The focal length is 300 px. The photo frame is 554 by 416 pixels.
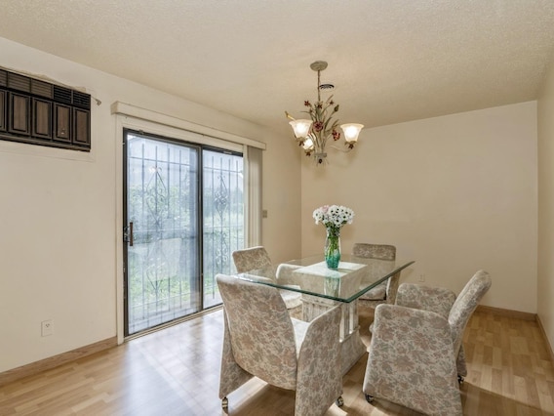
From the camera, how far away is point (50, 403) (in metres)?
1.99

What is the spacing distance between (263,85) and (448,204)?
2900mm

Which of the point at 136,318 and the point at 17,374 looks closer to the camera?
the point at 17,374

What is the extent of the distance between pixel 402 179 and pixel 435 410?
3197mm

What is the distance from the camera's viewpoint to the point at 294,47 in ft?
7.57

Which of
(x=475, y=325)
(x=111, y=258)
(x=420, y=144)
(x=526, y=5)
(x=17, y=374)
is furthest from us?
(x=420, y=144)

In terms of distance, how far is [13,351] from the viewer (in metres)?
2.23

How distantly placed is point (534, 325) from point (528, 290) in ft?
1.33

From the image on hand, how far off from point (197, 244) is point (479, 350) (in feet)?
10.2

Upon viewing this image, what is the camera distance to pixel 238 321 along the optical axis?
1736 mm

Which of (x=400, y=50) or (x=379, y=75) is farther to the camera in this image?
(x=379, y=75)

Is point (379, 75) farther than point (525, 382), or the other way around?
point (379, 75)

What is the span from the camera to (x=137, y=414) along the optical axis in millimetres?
1885

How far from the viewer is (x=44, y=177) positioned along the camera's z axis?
2402mm

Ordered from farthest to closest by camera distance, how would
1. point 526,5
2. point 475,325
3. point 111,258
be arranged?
point 475,325
point 111,258
point 526,5

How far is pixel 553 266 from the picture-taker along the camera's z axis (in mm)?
2597

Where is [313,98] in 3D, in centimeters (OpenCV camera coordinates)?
(41, -124, 337)

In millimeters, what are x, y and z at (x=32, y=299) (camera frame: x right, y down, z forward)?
(-1939, 723, 2335)

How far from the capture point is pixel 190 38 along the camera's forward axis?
86.1 inches

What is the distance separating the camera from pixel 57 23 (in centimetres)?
202

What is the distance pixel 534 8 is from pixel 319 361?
2.55 metres

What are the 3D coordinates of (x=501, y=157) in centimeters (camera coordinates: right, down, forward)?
(277, -62, 370)

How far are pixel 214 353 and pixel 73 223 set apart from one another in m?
1.69
